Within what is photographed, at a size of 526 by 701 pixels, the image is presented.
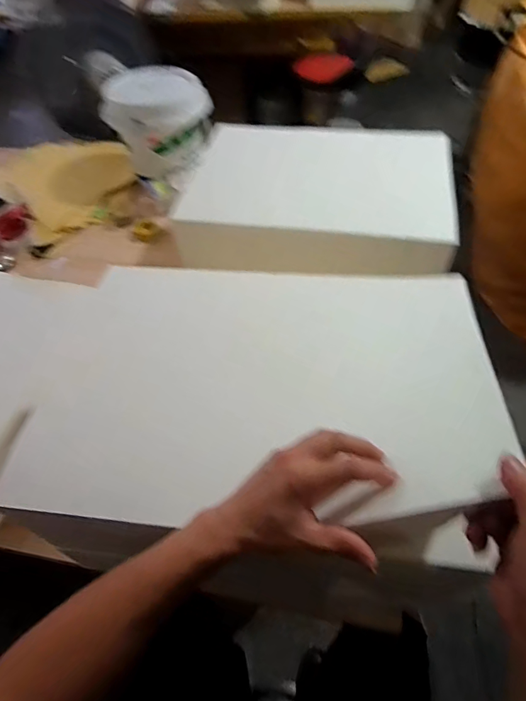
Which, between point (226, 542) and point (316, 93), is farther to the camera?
point (316, 93)

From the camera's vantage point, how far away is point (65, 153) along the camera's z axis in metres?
1.421

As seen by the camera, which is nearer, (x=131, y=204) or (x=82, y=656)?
(x=82, y=656)

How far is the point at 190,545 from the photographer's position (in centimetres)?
38.1

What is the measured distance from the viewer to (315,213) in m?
1.003

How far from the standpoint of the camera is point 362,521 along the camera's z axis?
0.376 m

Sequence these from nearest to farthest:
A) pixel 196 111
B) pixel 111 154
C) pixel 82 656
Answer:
pixel 82 656 < pixel 196 111 < pixel 111 154

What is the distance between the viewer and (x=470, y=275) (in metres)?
1.917

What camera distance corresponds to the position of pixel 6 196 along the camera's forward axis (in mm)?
1361

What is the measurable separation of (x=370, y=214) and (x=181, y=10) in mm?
2150

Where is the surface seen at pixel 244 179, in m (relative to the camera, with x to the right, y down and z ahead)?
(-0.043, -0.394, 1.003)

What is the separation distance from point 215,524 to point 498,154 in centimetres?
181.1

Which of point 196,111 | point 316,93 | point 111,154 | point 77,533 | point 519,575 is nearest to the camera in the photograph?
point 519,575

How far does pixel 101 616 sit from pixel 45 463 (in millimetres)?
356

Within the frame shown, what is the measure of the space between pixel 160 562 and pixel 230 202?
2.683ft

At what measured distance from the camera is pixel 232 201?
1.003m

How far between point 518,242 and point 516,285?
0.181m

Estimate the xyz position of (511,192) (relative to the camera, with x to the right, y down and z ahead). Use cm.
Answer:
(94.3, -60.1, 165.1)

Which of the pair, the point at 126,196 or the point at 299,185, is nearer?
the point at 299,185

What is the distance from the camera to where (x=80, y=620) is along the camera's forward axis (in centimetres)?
36.4

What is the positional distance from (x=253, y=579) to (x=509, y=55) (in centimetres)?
174.7

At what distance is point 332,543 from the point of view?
357mm

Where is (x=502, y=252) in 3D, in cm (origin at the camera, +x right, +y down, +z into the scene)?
(97.5, -39.9, 177.0)
